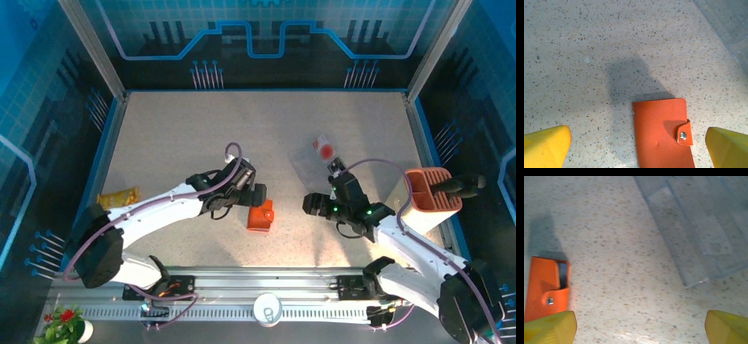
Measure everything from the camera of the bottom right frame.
larger camera distance pixel [567, 315] or pixel [598, 193]	pixel [598, 193]
real distance the card holder at pixel [545, 290] to pixel [558, 176] (m)	0.164
shallower of pixel [558, 176] and pixel [746, 258]	pixel [746, 258]
farther target (pixel [590, 257], pixel [560, 318])	pixel [590, 257]
the card holder at pixel [545, 290] distance from viewpoint (m)	0.208
